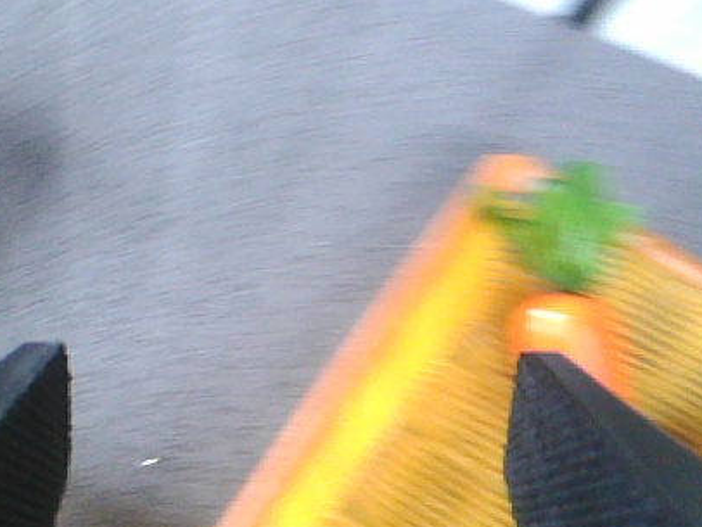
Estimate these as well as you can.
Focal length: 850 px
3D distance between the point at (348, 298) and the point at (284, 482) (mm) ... 114
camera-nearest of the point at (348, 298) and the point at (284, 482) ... point at (284, 482)
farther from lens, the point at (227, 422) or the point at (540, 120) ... point at (540, 120)
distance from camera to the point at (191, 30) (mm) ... 467
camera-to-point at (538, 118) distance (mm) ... 499
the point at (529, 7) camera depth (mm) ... 530
